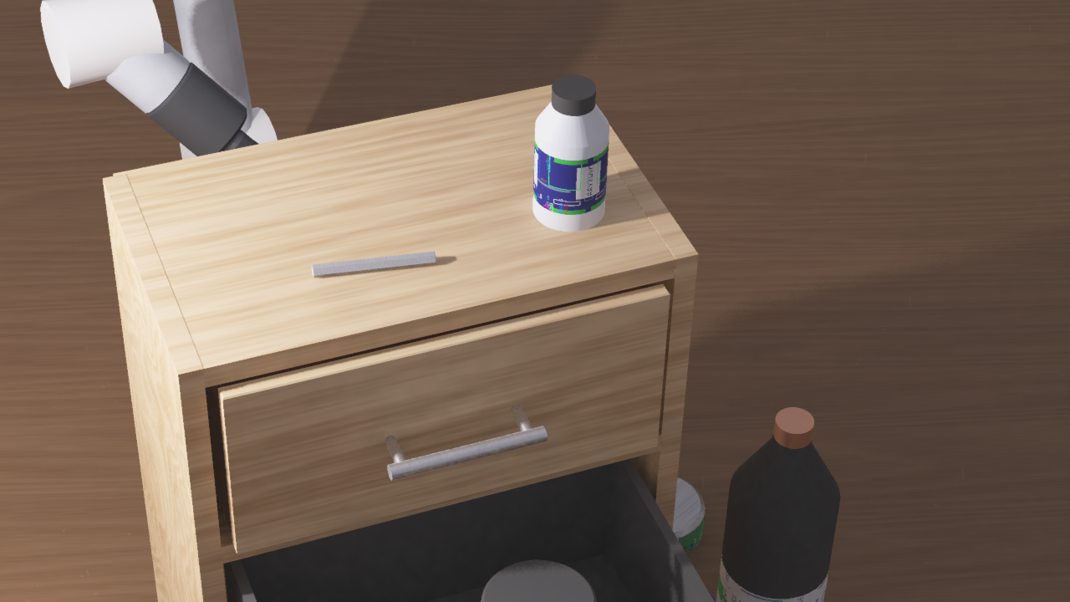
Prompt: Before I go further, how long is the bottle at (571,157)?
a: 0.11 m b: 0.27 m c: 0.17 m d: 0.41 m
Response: a: 0.11 m

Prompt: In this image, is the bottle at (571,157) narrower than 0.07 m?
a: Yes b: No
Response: a: Yes

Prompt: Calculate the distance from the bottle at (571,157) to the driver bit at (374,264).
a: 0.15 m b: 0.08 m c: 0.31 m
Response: a: 0.15 m

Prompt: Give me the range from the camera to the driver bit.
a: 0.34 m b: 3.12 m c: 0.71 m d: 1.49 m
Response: d: 1.49 m

